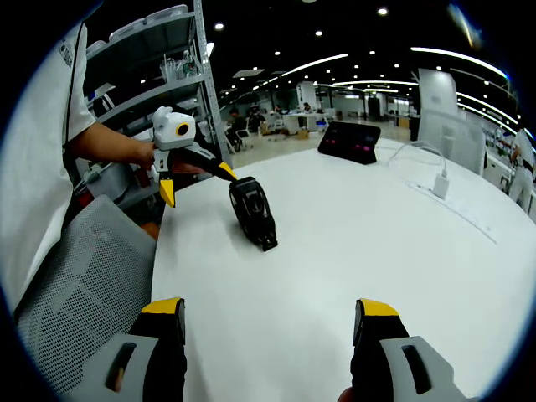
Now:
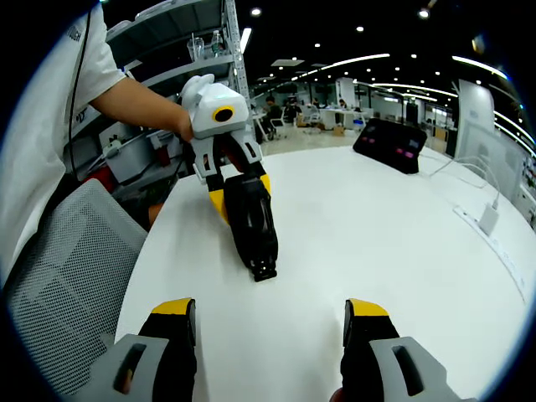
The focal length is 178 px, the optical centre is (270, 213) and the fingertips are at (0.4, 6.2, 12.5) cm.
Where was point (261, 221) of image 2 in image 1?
[262, 207]
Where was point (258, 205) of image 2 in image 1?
[259, 196]
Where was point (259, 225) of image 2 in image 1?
[261, 210]
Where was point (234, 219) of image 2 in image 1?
[243, 210]
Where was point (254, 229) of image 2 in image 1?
[259, 213]
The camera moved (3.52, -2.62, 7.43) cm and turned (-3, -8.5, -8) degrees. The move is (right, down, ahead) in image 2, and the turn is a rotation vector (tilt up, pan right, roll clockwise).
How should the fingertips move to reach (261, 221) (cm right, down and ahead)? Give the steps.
In image 1: (262, 207)
Lens distortion: small
Corrected for the turn = (262, 207) rotated by (3, 8.5, 8) degrees = (290, 198)
Shift in x = 290 - 261 = 29 px
Pixels from centre = 290 - 270 = 20 px
Depth = (focal length · move right - pixels from centre · move ahead) / shift = (178 · 3.52 - 20 · 7.43) / 29 = (626.56 - 148.6) / 29 = 477.96 / 29 = 16.5 cm
Right of the camera = (x - centre x) · depth / focal length = (261 - 270) · 16.5 / 178 = -0.8 cm
Down from the camera = (y - centre y) · depth / focal length = (221 - 213) · 16.5 / 178 = 0.7 cm
Offset = (right, down, depth) - fingertips = (-0.8, 0.7, 16.5) - (0.4, 6.2, 12.5) = (-1.2, -5.5, 4.0) cm
Is that point where the fingertips would close? no
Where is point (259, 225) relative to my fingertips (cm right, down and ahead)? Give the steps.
In image 1: (261, 210)
Lens distortion: small
Corrected for the turn = (261, 210) rotated by (3, 8.5, 8) degrees = (289, 201)
Shift in x = 289 - 259 = 30 px
Pixels from centre = 289 - 270 = 19 px
Depth = (focal length · move right - pixels from centre · move ahead) / shift = (178 · 3.52 - 19 · 7.43) / 30 = (626.56 - 141.17) / 30 = 485.39 / 30 = 16.2 cm
Right of the camera = (x - centre x) · depth / focal length = (259 - 270) · 16.2 / 178 = -1.0 cm
Down from the camera = (y - centre y) · depth / focal length = (225 - 213) · 16.2 / 178 = 1.1 cm
Offset = (right, down, depth) - fingertips = (-1.0, 1.1, 16.2) - (0.4, 6.2, 12.5) = (-1.4, -5.1, 3.7) cm
Is that point where the fingertips would close? no
